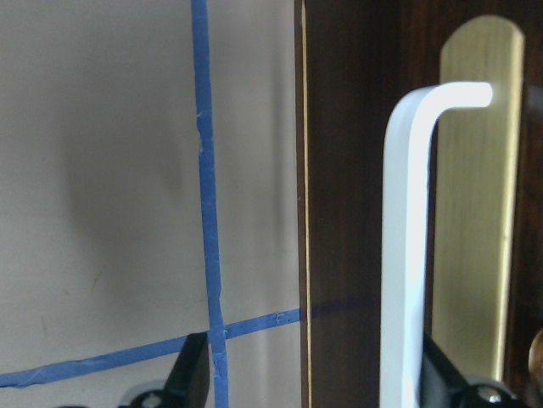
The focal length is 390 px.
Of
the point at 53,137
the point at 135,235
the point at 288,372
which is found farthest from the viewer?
the point at 288,372

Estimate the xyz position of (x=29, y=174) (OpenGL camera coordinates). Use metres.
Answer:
(-0.133, 0.017, -0.214)

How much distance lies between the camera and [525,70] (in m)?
0.125

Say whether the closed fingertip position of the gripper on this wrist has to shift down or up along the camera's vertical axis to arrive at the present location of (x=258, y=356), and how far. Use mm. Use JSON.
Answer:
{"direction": "down", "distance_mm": 52}

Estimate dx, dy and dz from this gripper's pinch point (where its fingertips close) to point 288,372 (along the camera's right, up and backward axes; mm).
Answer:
(-1, -69, -137)

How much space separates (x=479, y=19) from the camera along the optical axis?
0.446 ft

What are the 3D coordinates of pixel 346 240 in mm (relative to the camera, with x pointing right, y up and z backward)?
(42, -20, -227)

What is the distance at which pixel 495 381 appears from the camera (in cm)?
13.7

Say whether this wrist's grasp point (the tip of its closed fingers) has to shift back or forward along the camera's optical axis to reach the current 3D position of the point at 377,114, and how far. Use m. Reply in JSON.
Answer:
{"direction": "forward", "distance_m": 0.031}

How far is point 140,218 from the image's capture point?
24.0 cm

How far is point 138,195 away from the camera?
23.8 centimetres

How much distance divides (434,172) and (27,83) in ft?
0.681

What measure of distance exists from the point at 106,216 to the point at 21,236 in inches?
1.75

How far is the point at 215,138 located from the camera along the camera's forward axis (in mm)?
253

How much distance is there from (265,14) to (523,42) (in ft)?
0.566

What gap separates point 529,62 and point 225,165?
176 millimetres

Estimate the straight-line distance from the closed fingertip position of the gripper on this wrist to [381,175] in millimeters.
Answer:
89

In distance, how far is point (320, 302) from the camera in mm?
265

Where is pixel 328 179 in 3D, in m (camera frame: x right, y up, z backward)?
(0.033, 0.016, -0.240)

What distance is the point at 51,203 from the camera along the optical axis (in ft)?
0.721

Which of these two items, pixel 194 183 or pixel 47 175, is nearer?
pixel 47 175

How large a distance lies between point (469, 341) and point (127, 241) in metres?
0.188

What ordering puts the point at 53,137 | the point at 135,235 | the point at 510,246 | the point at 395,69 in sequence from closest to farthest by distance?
1. the point at 510,246
2. the point at 395,69
3. the point at 53,137
4. the point at 135,235

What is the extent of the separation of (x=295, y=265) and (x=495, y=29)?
0.645 ft

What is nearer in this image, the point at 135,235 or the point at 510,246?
the point at 510,246

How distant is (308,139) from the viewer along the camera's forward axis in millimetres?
259

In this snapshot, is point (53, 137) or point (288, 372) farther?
point (288, 372)
